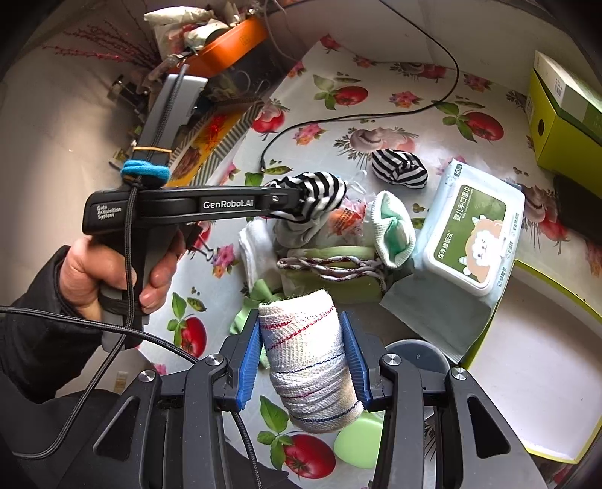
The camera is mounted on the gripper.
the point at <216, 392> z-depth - 6.3 cm
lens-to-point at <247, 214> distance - 14.5 cm
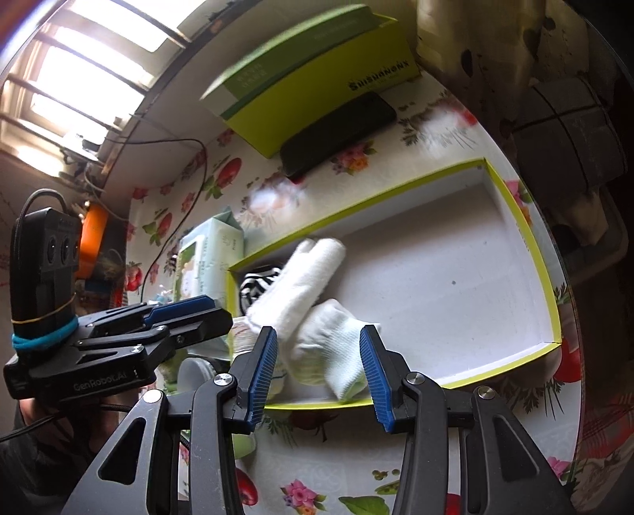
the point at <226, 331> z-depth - 15.2 cm
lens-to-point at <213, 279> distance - 24.7 cm
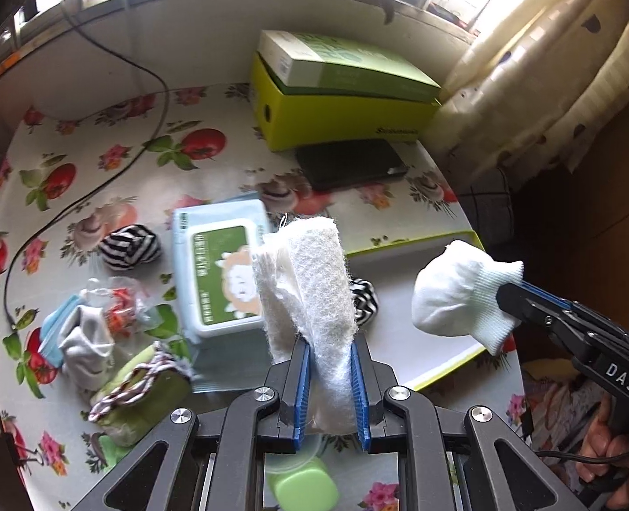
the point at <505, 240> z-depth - 70.7 cm
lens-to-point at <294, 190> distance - 33.6 cm
